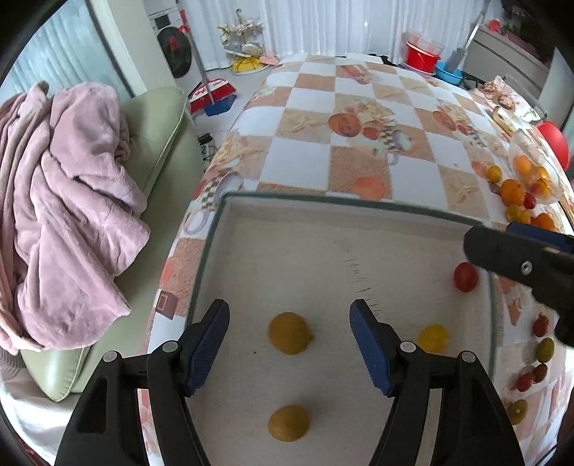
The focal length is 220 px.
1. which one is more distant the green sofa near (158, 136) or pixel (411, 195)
the green sofa near (158, 136)
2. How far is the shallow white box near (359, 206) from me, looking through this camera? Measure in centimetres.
14 centimetres
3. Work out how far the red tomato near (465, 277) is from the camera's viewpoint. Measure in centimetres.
13 centimetres
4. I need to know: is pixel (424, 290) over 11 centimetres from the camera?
yep
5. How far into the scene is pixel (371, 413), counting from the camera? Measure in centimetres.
11 centimetres
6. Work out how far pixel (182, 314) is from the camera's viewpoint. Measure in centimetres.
15 centimetres
